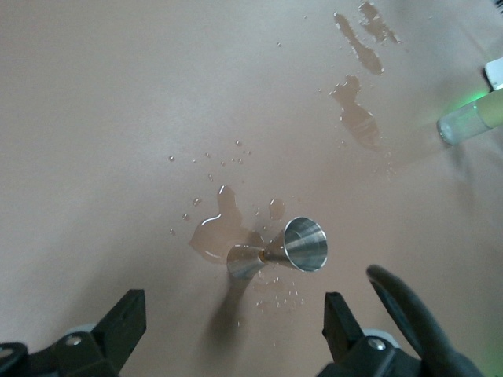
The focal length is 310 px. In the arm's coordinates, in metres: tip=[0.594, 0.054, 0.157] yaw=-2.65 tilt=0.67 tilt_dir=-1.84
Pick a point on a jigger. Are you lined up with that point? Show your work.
Jigger: pixel (299, 247)
Spot straight below the gripper: (165, 309)
Error right in the picture ≈ 0.095 m
Error up in the picture ≈ 0.052 m
Picture right, in the arm's axes = (cos(yaw), sin(yaw)) = (cos(-2.65), sin(-2.65)) = (-0.882, -0.472)
Picture up, in the arm's axes = (-sin(yaw), cos(yaw)) = (0.472, -0.882)
Move = error right * picture right + error up * picture up = 0.095 * (-0.882, -0.472) + 0.052 * (0.472, -0.882) = (-0.059, -0.091) m
New position = tip + move = (0.594, 0.054) + (-0.059, -0.091) = (0.535, -0.037) m
Length of the move = sqrt((-0.059)^2 + (-0.091)^2) = 0.108 m
Lined up (within 0.02 m)? 0.108 >= 0.02, so no
